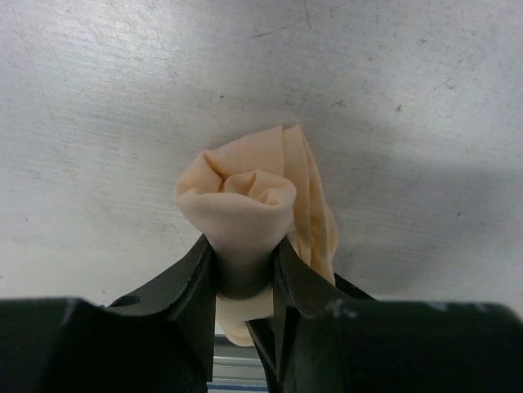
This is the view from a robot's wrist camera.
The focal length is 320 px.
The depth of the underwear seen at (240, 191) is 13 cm.
